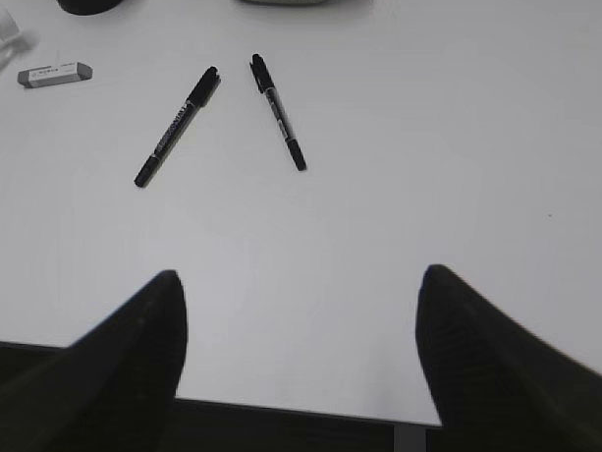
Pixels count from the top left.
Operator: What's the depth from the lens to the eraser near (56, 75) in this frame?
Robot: ~444 mm
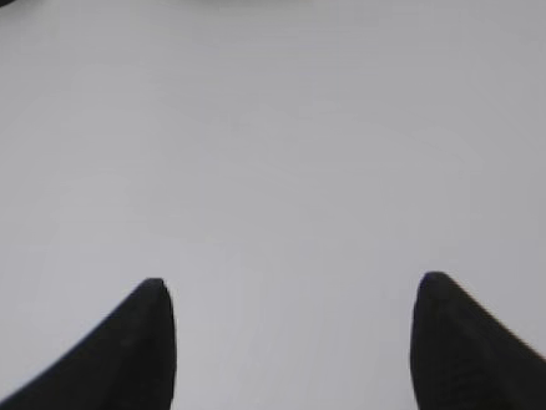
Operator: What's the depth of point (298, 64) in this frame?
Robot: ~468 mm
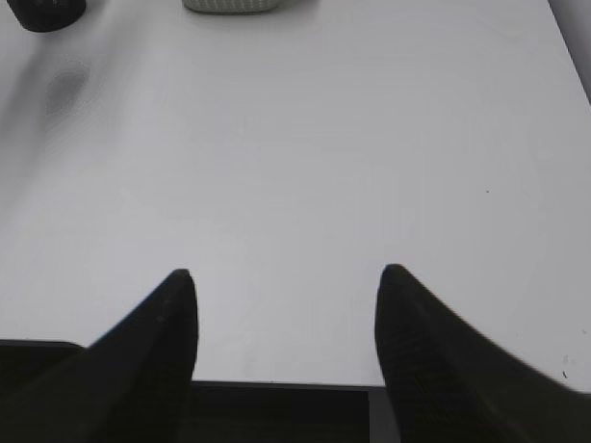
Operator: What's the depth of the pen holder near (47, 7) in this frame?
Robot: ~498 mm
